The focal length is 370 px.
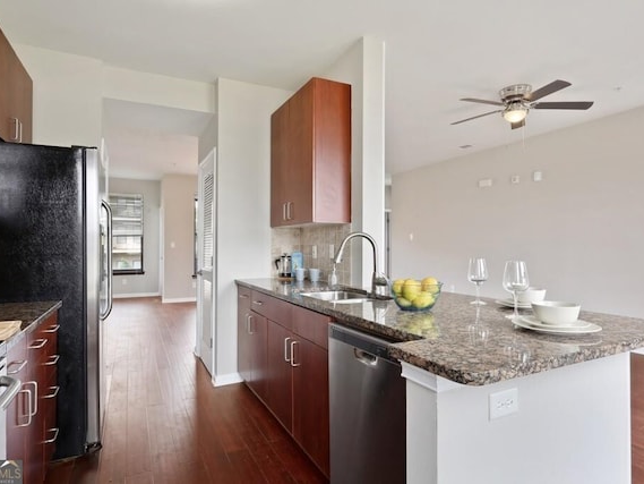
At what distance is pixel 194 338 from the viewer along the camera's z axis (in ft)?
16.4

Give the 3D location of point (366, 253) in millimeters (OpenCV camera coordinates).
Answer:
(314, 81, 2671)

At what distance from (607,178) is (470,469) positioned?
4.87 meters

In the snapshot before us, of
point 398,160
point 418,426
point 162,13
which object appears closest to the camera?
point 418,426

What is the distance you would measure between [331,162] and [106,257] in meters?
1.72

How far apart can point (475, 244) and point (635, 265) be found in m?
2.22

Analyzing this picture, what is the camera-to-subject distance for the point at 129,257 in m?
8.52

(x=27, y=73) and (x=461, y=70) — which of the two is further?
(x=461, y=70)

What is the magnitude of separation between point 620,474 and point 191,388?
291cm

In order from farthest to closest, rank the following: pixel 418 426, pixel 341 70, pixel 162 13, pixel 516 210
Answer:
pixel 516 210, pixel 341 70, pixel 162 13, pixel 418 426

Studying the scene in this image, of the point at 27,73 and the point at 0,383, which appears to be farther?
the point at 27,73

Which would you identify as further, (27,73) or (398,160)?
(398,160)

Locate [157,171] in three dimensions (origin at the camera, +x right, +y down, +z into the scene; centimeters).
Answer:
(-341, -146, 763)

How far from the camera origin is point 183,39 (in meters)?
2.76

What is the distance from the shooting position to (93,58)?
9.80ft

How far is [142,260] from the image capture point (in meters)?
8.61

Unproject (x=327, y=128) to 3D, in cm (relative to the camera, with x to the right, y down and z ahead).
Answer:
(4, -84, 275)

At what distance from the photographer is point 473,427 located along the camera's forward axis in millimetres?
1059

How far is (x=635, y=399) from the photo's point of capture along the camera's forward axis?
305cm

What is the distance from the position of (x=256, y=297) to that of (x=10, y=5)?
8.19ft

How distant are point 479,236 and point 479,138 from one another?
1.60 m

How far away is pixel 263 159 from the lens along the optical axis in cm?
356

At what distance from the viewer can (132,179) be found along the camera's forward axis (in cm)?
846
